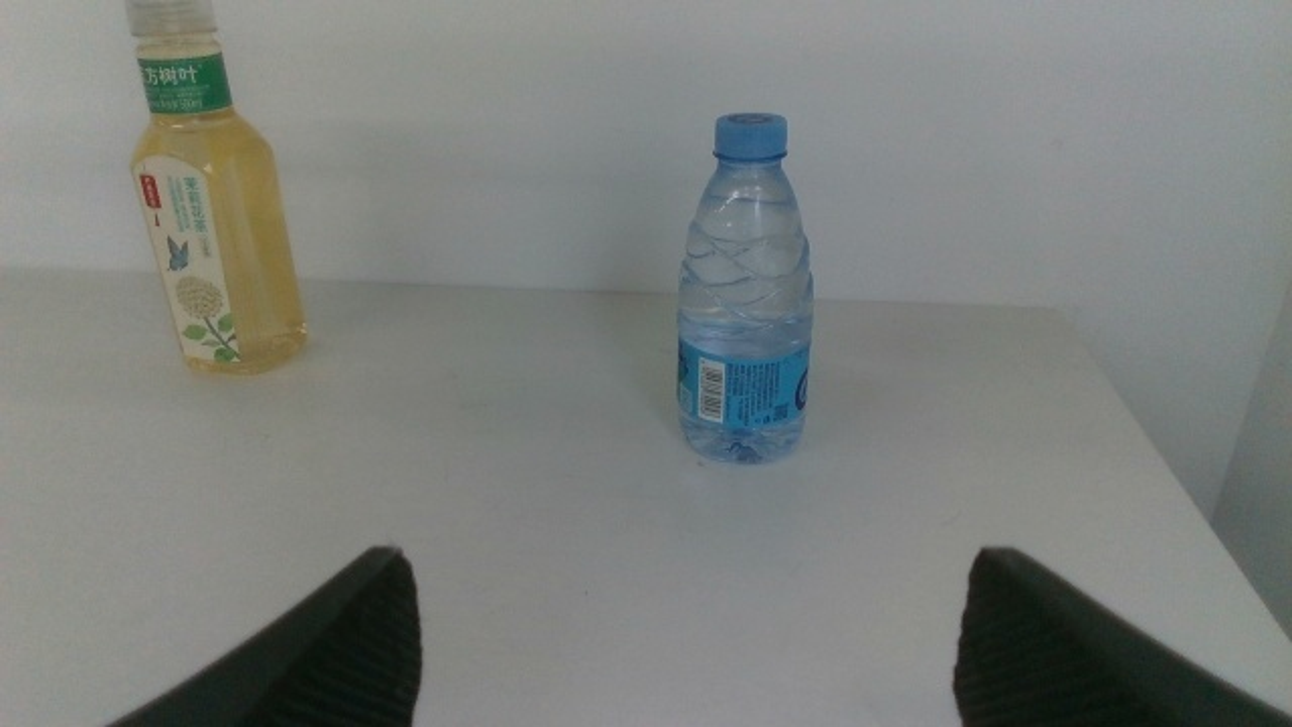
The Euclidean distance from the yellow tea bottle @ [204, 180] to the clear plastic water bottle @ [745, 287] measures 29.7 centimetres.
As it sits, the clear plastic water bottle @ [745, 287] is 16.1 centimetres tall.
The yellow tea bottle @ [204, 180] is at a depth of 48.8 centimetres.
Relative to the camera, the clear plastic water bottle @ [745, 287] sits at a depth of 41.0 centimetres.
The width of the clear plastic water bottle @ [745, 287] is 6.2 centimetres.
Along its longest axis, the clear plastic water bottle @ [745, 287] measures 16.3 centimetres.
